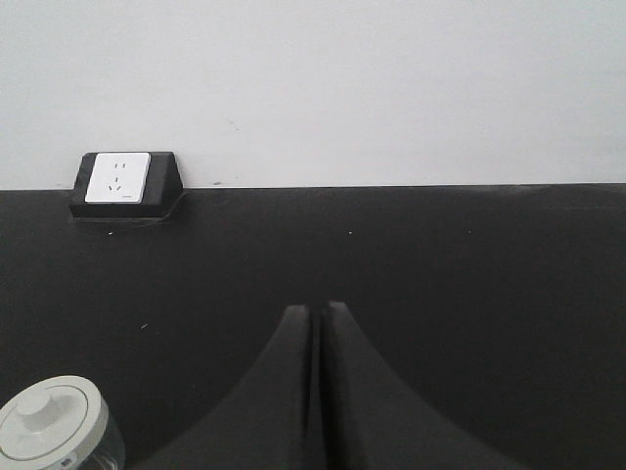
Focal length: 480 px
1. So how far away from us is the spot at pixel x=612, y=220 in this picture in cm? Round it.
approx. 63 cm
2. Is the spot at pixel x=468, y=289 farther from the camera than the spot at pixel x=218, y=242? True or false?
false
3. Is the spot at pixel x=89, y=358 nearer the camera than the spot at pixel x=122, y=261, or is it the reverse?
the spot at pixel x=89, y=358
4. Which of the spot at pixel x=129, y=373 or the spot at pixel x=332, y=162 is the shorter distance from the camera?
the spot at pixel x=129, y=373
5. How far is the spot at pixel x=89, y=358 away from the spot at pixel x=122, y=261 in cm? Round it.
approx. 17 cm
6. Measure the straight-line distance from the spot at pixel x=468, y=289 to the spot at pixel x=218, y=242. [cm] Round it.
approx. 33 cm
7. How far do you reckon the spot at pixel x=612, y=220 is from the spot at pixel x=129, y=373 in cm? Round it.
approx. 61 cm
